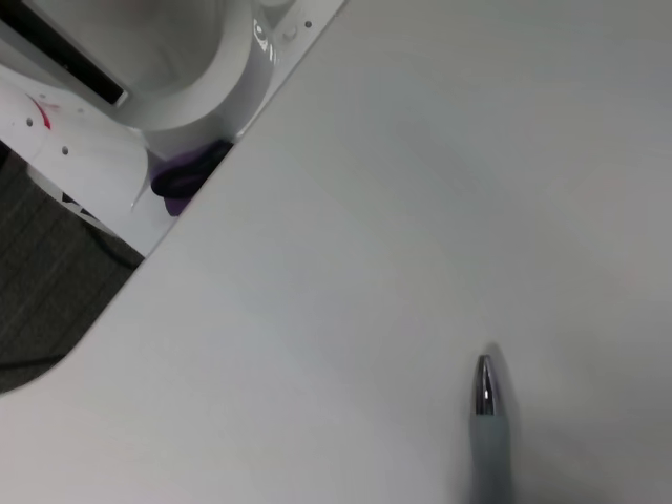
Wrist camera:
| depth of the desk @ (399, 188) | 0.196 m |
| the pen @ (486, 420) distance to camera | 0.176 m |
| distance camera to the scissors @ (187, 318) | not in this picture |
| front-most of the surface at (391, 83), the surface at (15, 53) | the surface at (391, 83) |
